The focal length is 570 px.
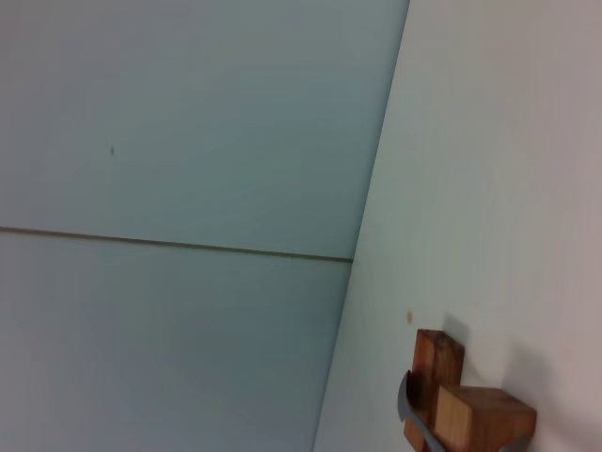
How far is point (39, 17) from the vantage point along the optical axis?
1.200ft

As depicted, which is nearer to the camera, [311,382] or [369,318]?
[369,318]

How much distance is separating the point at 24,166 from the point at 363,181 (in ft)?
0.788

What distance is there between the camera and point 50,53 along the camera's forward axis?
14.74 inches

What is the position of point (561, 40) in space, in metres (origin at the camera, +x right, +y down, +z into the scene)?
(0.088, -0.065, 0.200)

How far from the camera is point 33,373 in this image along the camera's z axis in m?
0.479

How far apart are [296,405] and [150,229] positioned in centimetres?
21.0

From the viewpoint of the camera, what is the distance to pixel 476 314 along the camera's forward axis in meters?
0.237

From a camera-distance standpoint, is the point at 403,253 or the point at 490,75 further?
the point at 403,253

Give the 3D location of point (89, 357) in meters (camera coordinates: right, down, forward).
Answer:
(-0.180, 0.108, 0.476)

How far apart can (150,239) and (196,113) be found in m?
0.103

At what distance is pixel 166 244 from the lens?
43.2 cm

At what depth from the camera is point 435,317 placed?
0.911 feet

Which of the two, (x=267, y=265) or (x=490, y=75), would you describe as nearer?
(x=490, y=75)

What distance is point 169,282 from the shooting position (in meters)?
0.446

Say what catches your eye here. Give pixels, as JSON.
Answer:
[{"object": "wooden blocks", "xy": [451, 400]}]

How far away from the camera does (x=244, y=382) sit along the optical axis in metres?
0.500

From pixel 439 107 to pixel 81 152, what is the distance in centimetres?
24.8
